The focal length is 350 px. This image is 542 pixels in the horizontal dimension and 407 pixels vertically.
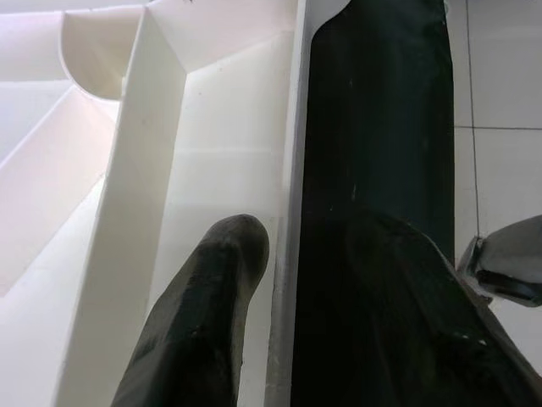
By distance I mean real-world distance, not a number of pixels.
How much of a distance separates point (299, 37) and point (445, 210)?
0.262 feet

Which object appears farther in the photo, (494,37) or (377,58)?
(494,37)

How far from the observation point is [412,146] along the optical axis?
0.442 feet

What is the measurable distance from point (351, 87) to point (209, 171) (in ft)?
0.240

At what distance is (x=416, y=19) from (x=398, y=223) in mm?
118

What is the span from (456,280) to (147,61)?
143 millimetres

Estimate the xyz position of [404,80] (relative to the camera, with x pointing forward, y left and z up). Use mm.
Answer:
(146, -55, 51)

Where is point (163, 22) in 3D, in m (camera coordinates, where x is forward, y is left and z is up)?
(0.153, 0.050, 0.079)

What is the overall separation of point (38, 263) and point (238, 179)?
0.095 m

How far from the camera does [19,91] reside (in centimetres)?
18.3

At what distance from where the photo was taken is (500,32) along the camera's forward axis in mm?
863

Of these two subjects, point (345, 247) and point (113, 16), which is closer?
point (345, 247)

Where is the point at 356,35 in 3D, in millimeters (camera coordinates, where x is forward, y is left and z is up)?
(161, -39, 77)

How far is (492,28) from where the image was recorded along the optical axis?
867 millimetres

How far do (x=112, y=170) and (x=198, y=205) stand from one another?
0.038m

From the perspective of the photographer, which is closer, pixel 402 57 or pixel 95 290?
pixel 95 290

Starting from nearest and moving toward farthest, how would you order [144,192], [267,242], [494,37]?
[267,242] < [144,192] < [494,37]

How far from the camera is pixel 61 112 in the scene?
0.488ft

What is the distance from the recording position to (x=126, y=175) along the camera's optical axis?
12.6 cm

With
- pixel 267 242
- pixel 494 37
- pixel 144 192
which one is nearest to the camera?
pixel 267 242

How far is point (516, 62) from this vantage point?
84.9cm

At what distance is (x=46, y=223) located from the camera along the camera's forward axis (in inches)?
5.80

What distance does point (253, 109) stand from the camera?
15.5 centimetres
